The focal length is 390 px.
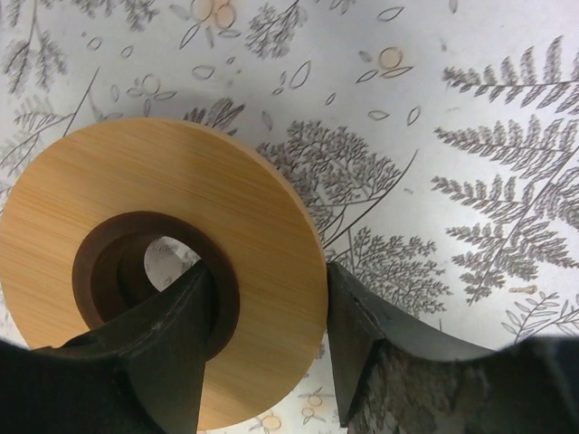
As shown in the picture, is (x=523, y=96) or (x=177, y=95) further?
(x=177, y=95)

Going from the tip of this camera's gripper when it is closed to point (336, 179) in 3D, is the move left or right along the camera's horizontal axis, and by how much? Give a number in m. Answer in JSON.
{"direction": "right", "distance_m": 0.026}

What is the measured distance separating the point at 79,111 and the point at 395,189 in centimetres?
14.0

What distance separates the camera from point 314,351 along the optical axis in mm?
133

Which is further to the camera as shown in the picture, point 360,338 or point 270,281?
point 270,281

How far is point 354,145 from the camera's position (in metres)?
0.150

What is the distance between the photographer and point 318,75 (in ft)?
0.474

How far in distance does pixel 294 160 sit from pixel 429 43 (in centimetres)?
6.2

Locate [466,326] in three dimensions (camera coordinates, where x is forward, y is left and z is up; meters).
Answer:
(0.163, -0.073, -0.045)

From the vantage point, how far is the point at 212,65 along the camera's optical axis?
0.495 ft

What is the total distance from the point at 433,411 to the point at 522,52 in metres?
0.123

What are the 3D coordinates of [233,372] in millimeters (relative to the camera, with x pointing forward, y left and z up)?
(140, 20, -57)

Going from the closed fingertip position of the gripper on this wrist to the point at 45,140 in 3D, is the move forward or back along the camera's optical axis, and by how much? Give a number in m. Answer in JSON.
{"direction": "forward", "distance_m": 0.028}

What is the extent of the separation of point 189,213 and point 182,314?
4.0 cm

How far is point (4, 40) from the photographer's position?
0.543ft

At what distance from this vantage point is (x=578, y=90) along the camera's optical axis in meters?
0.130

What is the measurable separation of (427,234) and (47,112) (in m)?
0.173

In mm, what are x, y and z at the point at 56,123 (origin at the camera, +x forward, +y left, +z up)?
(173, 107, 43)

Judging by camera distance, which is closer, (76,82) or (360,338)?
(360,338)

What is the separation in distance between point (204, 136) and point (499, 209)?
0.357 ft

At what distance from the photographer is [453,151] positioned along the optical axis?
0.143m

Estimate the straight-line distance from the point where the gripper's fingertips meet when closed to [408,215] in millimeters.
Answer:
58

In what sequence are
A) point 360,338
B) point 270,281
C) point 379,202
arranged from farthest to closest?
1. point 379,202
2. point 270,281
3. point 360,338

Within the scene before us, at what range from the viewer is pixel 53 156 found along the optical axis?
0.123 meters

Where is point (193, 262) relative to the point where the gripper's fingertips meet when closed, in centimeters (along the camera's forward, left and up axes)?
(3.1, 3.7, -0.1)

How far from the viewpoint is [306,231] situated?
12.3 cm

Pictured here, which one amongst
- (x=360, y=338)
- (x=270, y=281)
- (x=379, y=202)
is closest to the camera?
(x=360, y=338)
